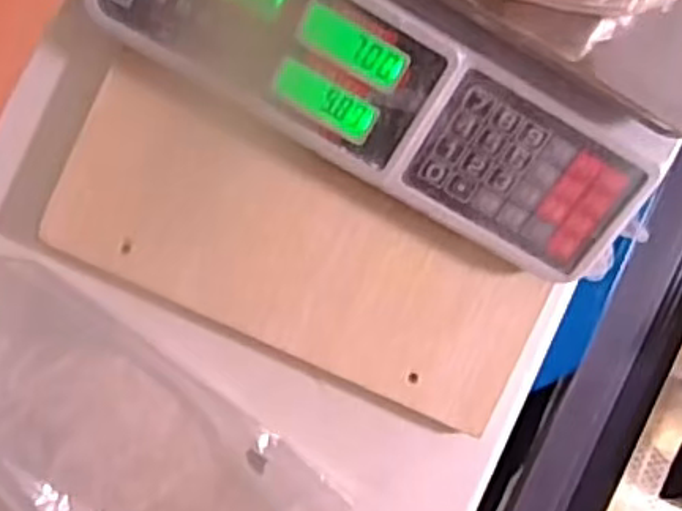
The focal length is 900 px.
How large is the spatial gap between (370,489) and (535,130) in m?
0.251

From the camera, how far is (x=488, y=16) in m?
0.478

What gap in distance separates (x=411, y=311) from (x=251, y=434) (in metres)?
0.128

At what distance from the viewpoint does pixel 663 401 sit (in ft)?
3.195

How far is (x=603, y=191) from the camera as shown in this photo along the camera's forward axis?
1.687 feet

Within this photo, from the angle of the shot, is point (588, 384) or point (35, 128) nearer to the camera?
point (35, 128)

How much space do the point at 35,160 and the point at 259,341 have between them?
0.559 ft

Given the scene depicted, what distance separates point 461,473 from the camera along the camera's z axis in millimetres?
587

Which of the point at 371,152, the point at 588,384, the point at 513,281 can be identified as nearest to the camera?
the point at 371,152

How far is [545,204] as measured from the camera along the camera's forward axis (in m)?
0.521

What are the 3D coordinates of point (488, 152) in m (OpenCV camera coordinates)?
(0.084, -0.057, 0.512)

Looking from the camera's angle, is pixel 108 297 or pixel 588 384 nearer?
pixel 108 297

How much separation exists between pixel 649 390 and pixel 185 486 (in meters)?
0.342

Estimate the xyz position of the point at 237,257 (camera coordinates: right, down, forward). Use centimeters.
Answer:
(-6.2, 0.2, 55.1)

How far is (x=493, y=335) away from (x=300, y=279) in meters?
0.130

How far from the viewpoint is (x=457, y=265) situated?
0.568 metres

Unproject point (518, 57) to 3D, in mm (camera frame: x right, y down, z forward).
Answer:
(95, -104, 487)

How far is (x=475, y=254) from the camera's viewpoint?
571 millimetres

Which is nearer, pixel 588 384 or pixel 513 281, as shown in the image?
pixel 513 281

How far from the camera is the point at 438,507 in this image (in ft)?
1.926

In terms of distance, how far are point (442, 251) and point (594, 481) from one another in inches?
8.75

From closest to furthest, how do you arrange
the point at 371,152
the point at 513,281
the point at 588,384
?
the point at 371,152, the point at 513,281, the point at 588,384

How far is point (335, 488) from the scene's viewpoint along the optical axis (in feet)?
1.885
